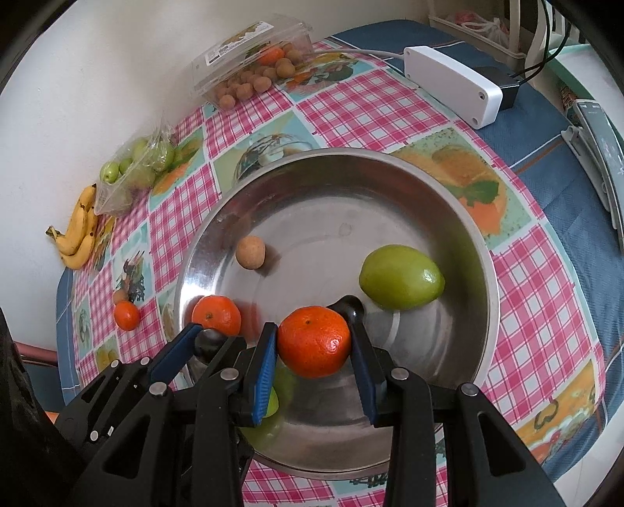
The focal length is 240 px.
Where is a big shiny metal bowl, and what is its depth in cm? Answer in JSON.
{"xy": [449, 203], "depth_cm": 12.6}
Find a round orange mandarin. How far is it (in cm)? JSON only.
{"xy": [314, 341], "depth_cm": 10.3}
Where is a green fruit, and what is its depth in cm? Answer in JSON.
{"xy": [402, 278], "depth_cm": 12.6}
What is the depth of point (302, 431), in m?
0.15
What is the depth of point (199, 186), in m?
0.25
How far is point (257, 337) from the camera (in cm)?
18.3
